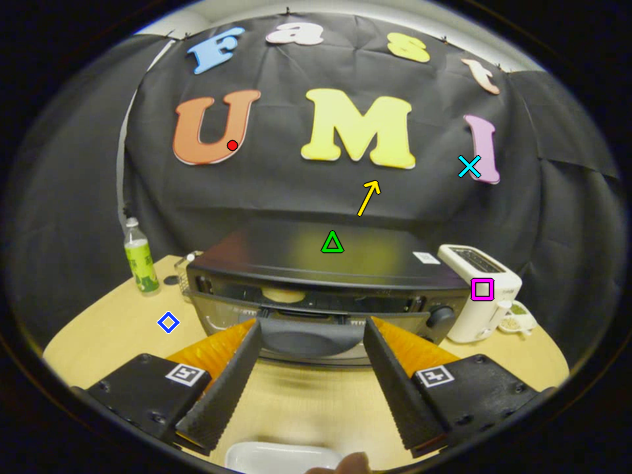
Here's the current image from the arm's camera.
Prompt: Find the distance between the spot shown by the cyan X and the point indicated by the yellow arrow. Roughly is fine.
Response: 36 cm

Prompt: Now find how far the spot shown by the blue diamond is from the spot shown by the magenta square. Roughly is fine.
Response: 57 cm

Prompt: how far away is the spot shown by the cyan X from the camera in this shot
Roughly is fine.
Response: 55 cm

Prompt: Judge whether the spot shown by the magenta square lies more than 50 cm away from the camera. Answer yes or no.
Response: no

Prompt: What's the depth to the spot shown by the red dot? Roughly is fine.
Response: 56 cm

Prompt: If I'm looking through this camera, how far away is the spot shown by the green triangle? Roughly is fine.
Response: 30 cm

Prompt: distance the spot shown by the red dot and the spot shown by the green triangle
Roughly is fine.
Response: 49 cm

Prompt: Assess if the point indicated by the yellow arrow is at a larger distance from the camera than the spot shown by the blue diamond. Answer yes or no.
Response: yes

